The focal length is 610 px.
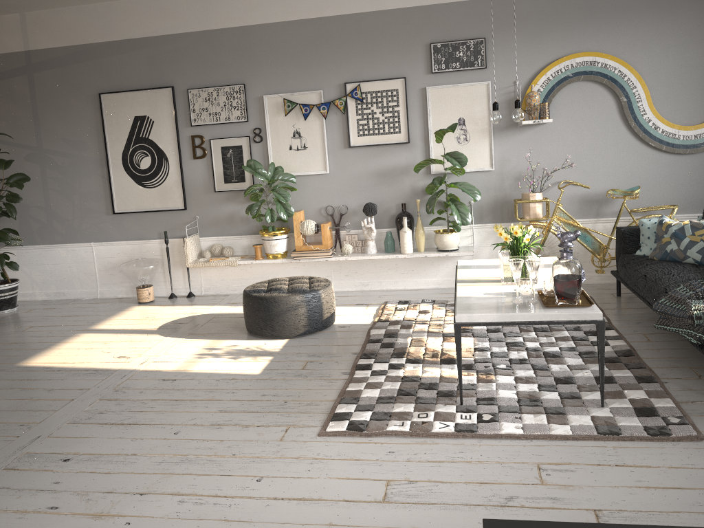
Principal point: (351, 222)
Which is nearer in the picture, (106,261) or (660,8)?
(660,8)

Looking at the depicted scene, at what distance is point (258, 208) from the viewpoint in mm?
5582

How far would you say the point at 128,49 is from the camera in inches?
239

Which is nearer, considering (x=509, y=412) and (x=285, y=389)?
(x=509, y=412)

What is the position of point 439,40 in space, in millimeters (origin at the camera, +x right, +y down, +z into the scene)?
(799, -1654, 5544)

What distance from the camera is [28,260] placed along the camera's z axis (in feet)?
21.6

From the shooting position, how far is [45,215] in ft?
21.3

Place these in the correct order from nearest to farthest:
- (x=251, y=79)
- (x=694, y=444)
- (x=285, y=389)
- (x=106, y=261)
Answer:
(x=694, y=444) < (x=285, y=389) < (x=251, y=79) < (x=106, y=261)

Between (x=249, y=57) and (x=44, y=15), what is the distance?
222cm

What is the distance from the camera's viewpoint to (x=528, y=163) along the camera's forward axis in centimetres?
555

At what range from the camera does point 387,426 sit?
9.77ft

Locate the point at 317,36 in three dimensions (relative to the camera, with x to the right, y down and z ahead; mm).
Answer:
(-327, -1755, 5728)

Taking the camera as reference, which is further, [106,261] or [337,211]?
[106,261]

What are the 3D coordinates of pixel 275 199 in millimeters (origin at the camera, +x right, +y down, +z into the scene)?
(-724, -214, 5744)

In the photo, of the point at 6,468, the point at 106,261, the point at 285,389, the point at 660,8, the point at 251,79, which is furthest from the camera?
the point at 106,261

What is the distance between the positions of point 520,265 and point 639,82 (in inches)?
117

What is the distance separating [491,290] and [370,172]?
252cm

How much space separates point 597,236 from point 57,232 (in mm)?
5459

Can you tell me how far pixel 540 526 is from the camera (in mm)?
1457

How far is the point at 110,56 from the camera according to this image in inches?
241

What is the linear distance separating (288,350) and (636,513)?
258cm

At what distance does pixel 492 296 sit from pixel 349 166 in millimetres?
2743

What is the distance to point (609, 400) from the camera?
311 cm
